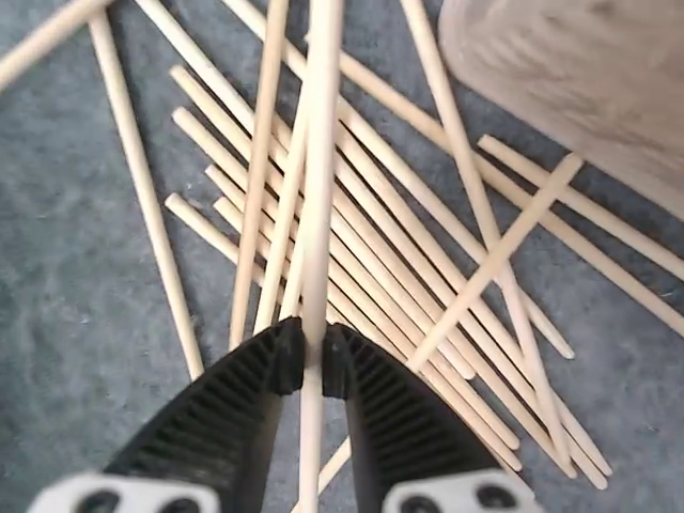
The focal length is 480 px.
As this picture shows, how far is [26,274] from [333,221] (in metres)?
0.117

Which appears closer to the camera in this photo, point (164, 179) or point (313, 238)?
point (313, 238)

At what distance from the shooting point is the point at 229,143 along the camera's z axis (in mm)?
163

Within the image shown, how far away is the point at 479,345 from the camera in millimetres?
186

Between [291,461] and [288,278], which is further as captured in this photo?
[291,461]

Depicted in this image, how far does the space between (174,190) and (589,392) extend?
179 mm

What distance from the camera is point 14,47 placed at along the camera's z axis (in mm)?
153

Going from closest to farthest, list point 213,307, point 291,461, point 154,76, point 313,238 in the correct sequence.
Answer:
point 313,238
point 154,76
point 213,307
point 291,461

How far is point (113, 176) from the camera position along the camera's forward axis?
0.549 ft

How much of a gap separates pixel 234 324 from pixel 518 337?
0.108 meters

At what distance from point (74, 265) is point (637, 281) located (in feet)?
0.681

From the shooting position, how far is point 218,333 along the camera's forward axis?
188 millimetres

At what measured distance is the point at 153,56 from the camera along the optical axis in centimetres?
15.4

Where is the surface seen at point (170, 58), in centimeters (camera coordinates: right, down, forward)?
(-5.8, -6.3, 15.4)

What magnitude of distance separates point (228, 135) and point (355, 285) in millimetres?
69

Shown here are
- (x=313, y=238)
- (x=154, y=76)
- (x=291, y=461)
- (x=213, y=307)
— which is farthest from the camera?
(x=291, y=461)

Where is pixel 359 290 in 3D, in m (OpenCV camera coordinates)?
(0.003, 0.012, 0.178)

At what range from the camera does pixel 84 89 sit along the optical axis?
0.158m

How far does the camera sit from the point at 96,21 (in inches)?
5.81

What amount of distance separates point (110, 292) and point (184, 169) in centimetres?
5.7

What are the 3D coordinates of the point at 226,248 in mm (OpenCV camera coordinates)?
(-46, -3, 174)

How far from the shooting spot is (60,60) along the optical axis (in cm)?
15.4

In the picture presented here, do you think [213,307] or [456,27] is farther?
[213,307]
